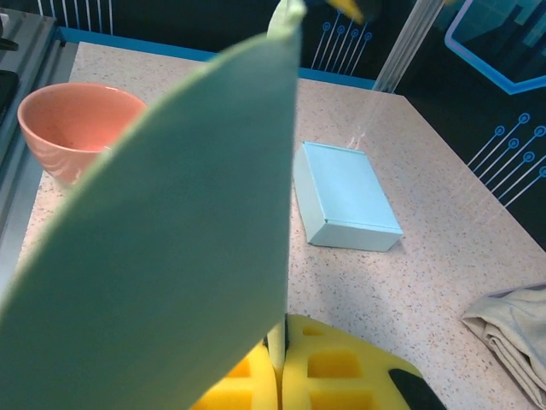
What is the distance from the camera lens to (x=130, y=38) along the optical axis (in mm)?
641

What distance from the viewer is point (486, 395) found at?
0.327 meters

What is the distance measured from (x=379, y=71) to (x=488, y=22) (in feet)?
0.847

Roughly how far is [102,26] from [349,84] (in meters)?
0.544

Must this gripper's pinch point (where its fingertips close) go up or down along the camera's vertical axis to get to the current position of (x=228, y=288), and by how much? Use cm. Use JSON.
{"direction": "up", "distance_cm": 2.0}

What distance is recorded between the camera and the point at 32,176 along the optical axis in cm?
35.2

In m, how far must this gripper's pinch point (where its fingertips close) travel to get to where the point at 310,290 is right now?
0.266

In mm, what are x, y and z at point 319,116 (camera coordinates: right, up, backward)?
(84, 171, -621)

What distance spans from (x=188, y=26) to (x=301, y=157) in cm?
40.9

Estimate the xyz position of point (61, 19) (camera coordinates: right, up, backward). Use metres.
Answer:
(-0.381, 0.339, -0.593)

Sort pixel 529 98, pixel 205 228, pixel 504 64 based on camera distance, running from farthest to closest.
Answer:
1. pixel 504 64
2. pixel 529 98
3. pixel 205 228

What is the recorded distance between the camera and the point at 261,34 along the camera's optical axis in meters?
0.704

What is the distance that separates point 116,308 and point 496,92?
2.450 feet

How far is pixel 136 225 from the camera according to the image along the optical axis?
0.045 m

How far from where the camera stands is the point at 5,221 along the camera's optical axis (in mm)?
308

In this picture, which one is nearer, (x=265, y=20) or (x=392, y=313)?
(x=392, y=313)

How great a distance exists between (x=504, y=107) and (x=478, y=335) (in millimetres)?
439

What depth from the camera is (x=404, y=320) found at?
36.0cm

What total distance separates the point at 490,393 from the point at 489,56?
1.928ft

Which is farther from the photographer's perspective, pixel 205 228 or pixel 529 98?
pixel 529 98

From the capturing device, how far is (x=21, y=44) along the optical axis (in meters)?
0.508

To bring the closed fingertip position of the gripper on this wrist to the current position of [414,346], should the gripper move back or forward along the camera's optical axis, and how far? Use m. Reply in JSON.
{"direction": "forward", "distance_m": 0.248}

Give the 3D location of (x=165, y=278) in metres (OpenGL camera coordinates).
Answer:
(-0.016, -0.011, -0.051)

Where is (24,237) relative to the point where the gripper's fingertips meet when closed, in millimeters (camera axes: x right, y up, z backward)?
(-228, 8, -207)

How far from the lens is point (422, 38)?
2.518 ft

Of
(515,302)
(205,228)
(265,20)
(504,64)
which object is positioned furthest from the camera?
(265,20)

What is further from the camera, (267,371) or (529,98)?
(529,98)
